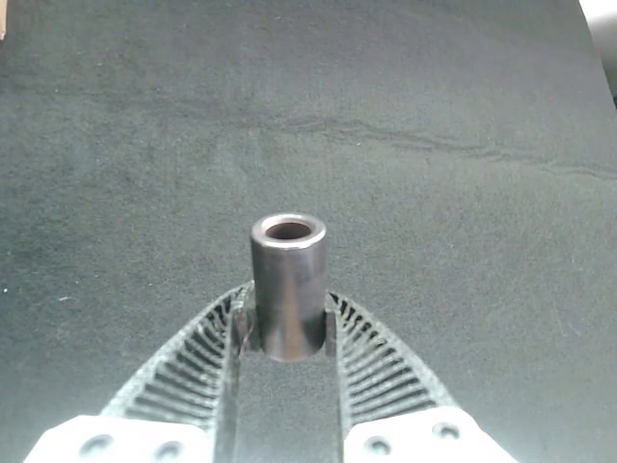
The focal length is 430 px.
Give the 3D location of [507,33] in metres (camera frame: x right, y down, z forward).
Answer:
(0.181, -0.190, 0.418)

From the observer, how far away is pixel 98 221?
216 mm

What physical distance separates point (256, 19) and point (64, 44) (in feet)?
0.398

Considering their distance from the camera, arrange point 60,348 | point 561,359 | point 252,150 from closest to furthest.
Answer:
point 60,348 < point 252,150 < point 561,359

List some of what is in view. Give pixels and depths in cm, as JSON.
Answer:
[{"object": "sleeve", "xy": [289, 274], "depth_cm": 11.2}]

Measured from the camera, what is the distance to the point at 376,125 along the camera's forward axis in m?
0.313

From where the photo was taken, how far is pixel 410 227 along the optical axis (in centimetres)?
29.8

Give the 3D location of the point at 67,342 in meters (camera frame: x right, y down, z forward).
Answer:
(-0.112, 0.050, 0.195)

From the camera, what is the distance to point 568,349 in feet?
1.071

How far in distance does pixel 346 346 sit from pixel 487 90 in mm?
343

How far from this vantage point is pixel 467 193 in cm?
33.1

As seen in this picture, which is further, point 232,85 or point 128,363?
point 232,85

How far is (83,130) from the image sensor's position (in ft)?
0.741

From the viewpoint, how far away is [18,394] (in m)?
0.182

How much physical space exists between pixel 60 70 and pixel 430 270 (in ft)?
0.814

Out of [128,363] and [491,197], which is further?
[491,197]

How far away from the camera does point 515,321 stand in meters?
0.313

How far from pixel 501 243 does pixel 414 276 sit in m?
0.089
